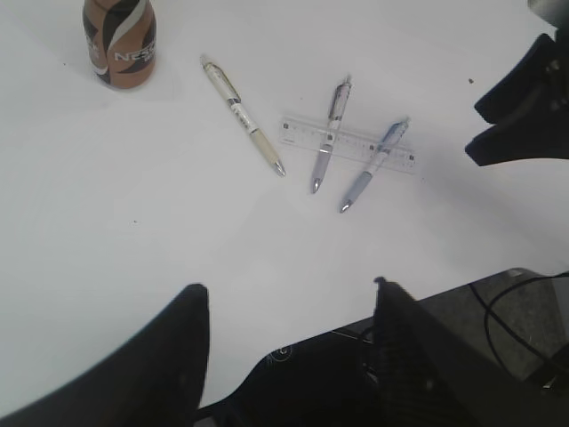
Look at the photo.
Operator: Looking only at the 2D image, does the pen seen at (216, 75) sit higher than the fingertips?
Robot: Yes.
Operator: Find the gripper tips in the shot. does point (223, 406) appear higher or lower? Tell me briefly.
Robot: Point (223, 406) is lower in the shot.
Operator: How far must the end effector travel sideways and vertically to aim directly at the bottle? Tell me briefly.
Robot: 5.1 inches left and 2.9 inches up.
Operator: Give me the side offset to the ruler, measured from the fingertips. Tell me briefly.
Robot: 0.4 inches right.
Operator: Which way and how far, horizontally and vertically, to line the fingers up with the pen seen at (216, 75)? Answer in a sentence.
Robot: Move 3.0 inches left and 1.2 inches up.
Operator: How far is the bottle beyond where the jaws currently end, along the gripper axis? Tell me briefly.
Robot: 10.2 inches ahead.
